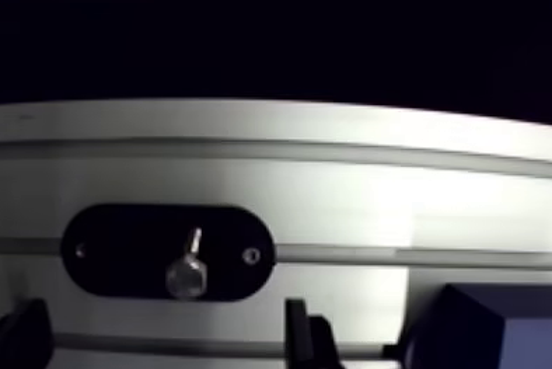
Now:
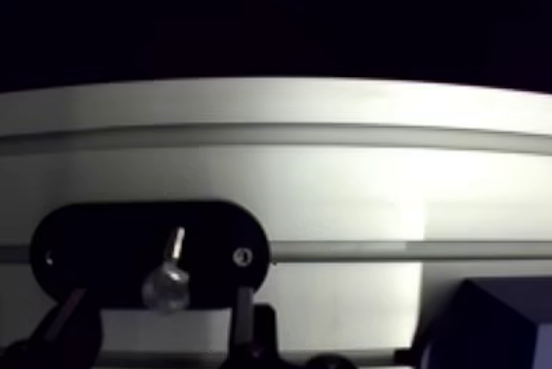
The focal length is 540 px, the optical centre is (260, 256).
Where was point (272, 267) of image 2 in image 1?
[276, 266]
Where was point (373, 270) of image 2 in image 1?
[365, 272]
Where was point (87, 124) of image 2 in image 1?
[118, 133]
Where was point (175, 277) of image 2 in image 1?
[196, 267]
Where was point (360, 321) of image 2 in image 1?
[352, 318]
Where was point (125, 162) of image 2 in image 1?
[150, 169]
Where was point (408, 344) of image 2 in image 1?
[395, 340]
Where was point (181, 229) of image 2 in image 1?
[198, 229]
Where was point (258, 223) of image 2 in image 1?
[266, 228]
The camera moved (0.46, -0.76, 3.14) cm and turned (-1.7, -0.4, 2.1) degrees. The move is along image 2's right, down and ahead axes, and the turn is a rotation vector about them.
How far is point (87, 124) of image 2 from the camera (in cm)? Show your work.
In image 1: (118, 133)
Lens distortion: too large to triangulate
Depth ~ 21.8 cm
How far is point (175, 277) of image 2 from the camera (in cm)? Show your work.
In image 1: (196, 267)
Lens distortion: small
With the camera's turn undone = (196, 267) rotated by (1.7, 0.4, -2.1) degrees = (200, 253)
Disparity in x = 200 - 175 = 25 px
Pixels from centre = 200 - 260 = -60 px
Depth = (focal length * move right - pixels from centre * move ahead) / disparity = (540 * 0.46 - (-60) * 3.14) / 25 = (248.4 - (-188.4)) / 25 = 436.8 / 25 = 17.5 cm
